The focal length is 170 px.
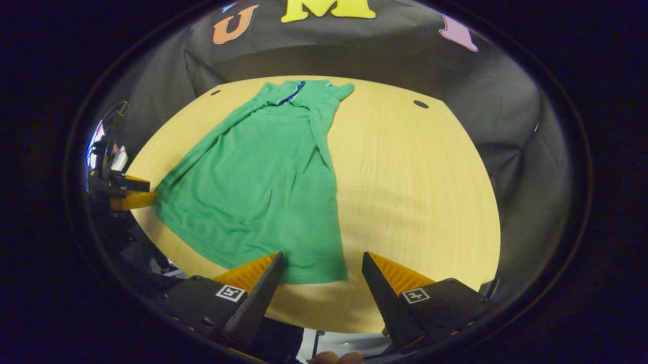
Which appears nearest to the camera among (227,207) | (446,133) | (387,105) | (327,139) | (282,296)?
(282,296)

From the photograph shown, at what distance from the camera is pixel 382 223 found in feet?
0.596

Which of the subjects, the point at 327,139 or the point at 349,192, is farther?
the point at 327,139

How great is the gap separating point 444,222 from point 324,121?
0.287 m

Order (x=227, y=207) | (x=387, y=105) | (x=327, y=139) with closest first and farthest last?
1. (x=227, y=207)
2. (x=327, y=139)
3. (x=387, y=105)

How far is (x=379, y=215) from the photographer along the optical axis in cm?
18.8

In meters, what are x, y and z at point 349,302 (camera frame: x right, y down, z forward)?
(0.026, 0.139, 0.128)

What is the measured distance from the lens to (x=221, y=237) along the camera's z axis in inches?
6.44

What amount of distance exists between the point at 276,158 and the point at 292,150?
2.9 centimetres

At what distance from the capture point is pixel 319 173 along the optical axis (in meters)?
0.221

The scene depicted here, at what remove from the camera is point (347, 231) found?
177 mm

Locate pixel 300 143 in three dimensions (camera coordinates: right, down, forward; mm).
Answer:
(-40, -80, 256)

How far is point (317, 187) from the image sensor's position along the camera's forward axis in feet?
0.683

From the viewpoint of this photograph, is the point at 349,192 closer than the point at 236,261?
No

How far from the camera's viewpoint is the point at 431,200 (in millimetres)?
197

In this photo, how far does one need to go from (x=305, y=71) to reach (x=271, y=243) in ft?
2.248

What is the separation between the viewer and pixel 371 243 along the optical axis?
0.168 metres

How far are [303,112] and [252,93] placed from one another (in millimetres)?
276

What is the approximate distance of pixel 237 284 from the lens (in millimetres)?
77

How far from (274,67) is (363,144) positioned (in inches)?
24.07

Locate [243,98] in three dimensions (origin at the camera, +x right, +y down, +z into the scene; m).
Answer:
(-0.258, -0.316, 0.392)

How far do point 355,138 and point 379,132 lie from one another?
57 mm

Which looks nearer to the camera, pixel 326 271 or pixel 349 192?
pixel 326 271
